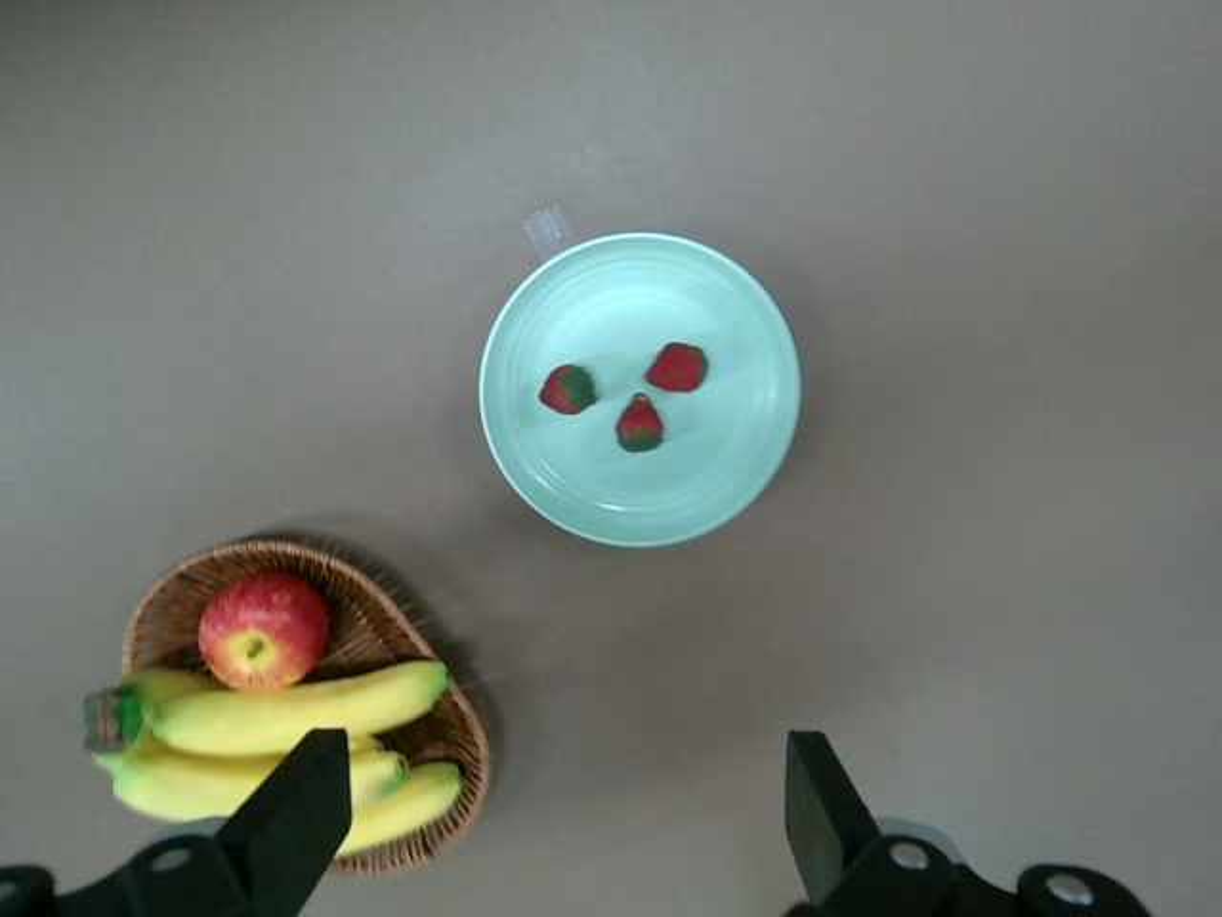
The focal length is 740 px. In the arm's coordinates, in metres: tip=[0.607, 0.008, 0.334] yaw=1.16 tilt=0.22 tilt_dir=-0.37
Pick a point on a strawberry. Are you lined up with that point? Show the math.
Strawberry: pixel (638, 428)
Going straight down, the gripper lands at: (596, 407)
Offset right in the picture ≈ 0.027 m
Offset up in the picture ≈ -0.008 m
Picture right, in the arm's axes = (cos(yaw), sin(yaw)) = (cos(1.16), sin(1.16)) = (0.399, 0.917)
Picture up, in the arm's axes = (-sin(yaw), cos(yaw)) = (-0.917, 0.399)
Move = offset right × picture right + offset up × picture up = 0.027 × (0.399, 0.917) + (-0.008) × (-0.917, 0.399) = (0.018, 0.022) m
Target = tip + move = (0.607, 0.008) + (0.018, 0.022) = (0.625, 0.030) m
Length of the move = √(0.018² + 0.022²) = 0.028 m
Lined up (within 0.02 m)? 0.028 ≥ 0.02, so no
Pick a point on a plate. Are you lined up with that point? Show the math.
Plate: pixel (617, 297)
Going straight down, the gripper lands at: (596, 407)
Offset right in the picture ≈ 0.015 m
Offset up in the picture ≈ 0.070 m
Picture right, in the arm's axes = (cos(yaw), sin(yaw)) = (cos(1.16), sin(1.16)) = (0.399, 0.917)
Picture up, in the arm's axes = (-sin(yaw), cos(yaw)) = (-0.917, 0.399)
Move = offset right × picture right + offset up × picture up = 0.015 × (0.399, 0.917) + 0.070 × (-0.917, 0.399) = (-0.058, 0.042) m
Target = tip + move = (0.607, 0.008) + (-0.058, 0.042) = (0.549, 0.050) m
Length of the move = √((-0.058)² + 0.042²) = 0.072 m
Lined up (within 0.02 m)? 0.072 ≥ 0.02, so no
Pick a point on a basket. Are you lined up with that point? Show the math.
Basket: pixel (375, 635)
Going straight down, the gripper lands at: (596, 407)
Offset right in the picture ≈ -0.157 m
Offset up in the picture ≈ -0.157 m
Picture right, in the arm's axes = (cos(yaw), sin(yaw)) = (cos(1.16), sin(1.16)) = (0.399, 0.917)
Picture up, in the arm's axes = (-sin(yaw), cos(yaw)) = (-0.917, 0.399)
Move = offset right × picture right + offset up × picture up = -0.157 × (0.399, 0.917) + (-0.157) × (-0.917, 0.399) = (0.081, -0.207) m
Target = tip + move = (0.607, 0.008) + (0.081, -0.207) = (0.688, -0.199) m
Length of the move = √(0.081² + (-0.207)²) = 0.222 m
Lined up (within 0.02 m)? 0.222 ≥ 0.02, so no
